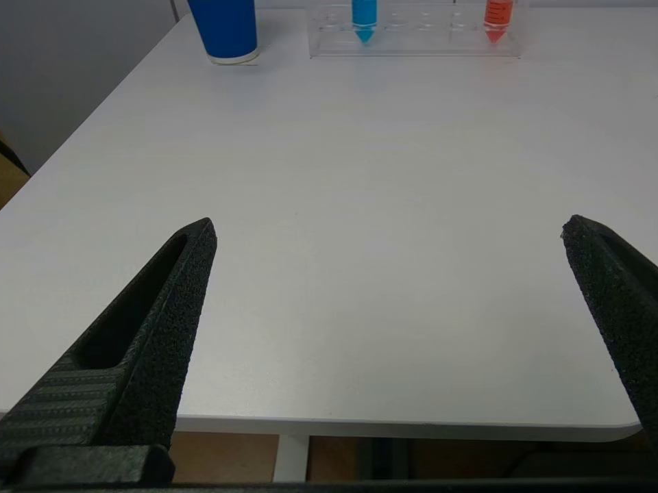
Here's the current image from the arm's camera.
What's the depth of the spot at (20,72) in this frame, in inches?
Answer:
32 in
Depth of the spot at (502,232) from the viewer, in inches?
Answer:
11 in
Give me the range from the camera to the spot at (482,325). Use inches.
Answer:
10 in
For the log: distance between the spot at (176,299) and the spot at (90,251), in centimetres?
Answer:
25 cm
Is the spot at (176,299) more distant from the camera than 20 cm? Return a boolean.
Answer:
false
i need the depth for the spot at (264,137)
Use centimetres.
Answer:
40 cm
